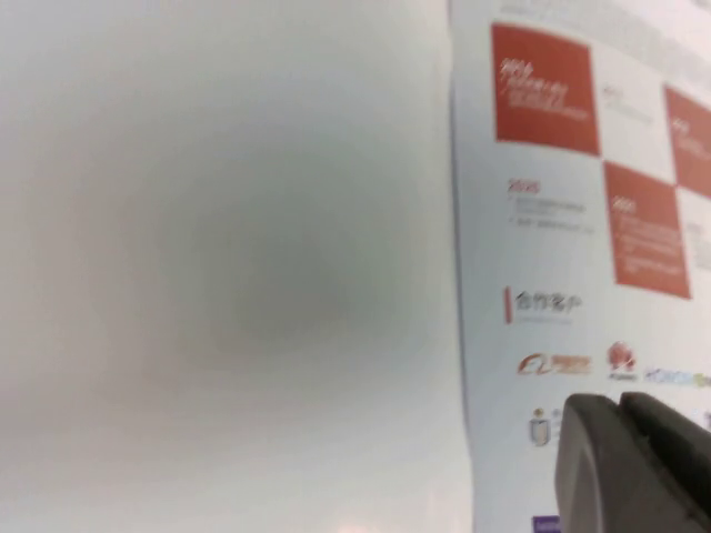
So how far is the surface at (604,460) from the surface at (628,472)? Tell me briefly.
Roughly 0.5 centimeters.

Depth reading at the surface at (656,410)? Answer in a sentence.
That's 10.4 centimeters.

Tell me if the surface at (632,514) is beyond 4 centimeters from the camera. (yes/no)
yes

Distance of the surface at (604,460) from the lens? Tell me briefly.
Roughly 8.9 centimeters from the viewpoint.

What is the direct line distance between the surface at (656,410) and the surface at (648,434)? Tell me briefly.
Estimated: 1.0 centimeters.

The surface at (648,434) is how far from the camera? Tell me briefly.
Roughly 9.5 centimeters from the viewpoint.

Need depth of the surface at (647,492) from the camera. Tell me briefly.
Close to 8.0 centimeters.

